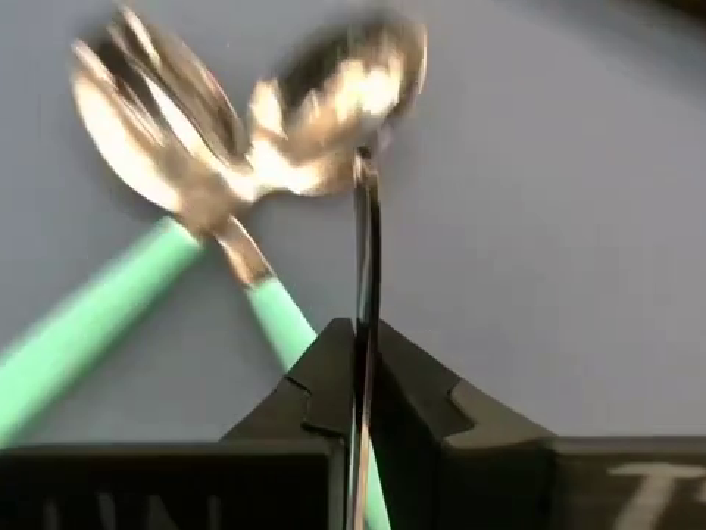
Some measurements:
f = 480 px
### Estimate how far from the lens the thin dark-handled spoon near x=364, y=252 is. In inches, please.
Somewhere near 6.1in.

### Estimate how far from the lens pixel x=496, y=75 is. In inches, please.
Somewhere near 6.2in.

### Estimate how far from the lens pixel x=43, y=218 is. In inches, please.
Somewhere near 6.0in.

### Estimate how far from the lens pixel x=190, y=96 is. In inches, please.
Somewhere near 5.5in.

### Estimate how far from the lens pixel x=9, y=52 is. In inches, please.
Somewhere near 6.0in.

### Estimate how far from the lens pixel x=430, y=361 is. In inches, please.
Somewhere near 3.3in.

